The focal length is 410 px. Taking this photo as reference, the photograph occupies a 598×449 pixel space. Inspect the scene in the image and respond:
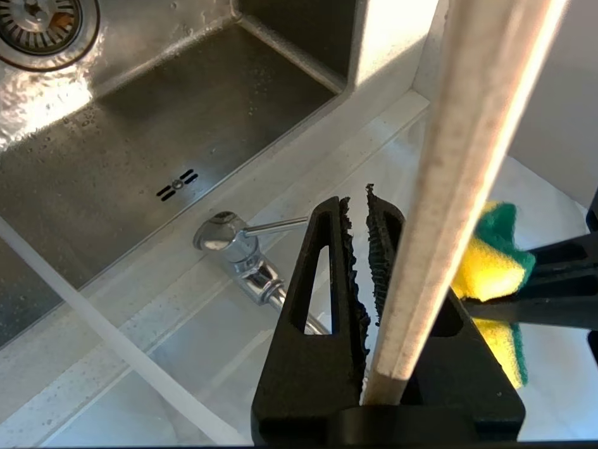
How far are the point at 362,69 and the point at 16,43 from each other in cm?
38.1

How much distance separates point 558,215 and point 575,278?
0.52 m

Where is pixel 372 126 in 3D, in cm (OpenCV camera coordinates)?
(11.5, -15.4, 63.6)

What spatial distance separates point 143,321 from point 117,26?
34.9 cm

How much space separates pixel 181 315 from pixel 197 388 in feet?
0.29

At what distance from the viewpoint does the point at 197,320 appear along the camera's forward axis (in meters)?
0.50

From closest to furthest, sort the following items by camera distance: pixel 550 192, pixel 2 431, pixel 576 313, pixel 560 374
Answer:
pixel 576 313 < pixel 2 431 < pixel 560 374 < pixel 550 192

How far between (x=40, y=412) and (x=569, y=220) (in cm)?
72.2

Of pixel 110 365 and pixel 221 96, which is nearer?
pixel 110 365

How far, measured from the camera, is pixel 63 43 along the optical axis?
1.500 feet

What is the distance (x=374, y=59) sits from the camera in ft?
1.72

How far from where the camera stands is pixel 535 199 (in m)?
0.60

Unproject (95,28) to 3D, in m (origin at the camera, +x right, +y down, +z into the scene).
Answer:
(-0.231, -0.223, 0.472)

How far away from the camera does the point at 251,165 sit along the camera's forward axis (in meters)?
0.49

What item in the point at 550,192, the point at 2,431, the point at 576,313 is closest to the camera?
the point at 576,313

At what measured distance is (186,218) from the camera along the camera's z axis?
0.46m

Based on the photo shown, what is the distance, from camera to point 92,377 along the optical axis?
0.46m

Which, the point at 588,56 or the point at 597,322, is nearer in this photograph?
the point at 597,322

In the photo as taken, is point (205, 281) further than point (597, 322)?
Yes

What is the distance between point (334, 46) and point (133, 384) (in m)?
0.47

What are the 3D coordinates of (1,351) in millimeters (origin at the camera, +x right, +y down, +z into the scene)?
(-273, 117, 384)

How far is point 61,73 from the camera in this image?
473 mm

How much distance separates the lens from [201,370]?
1.545 ft
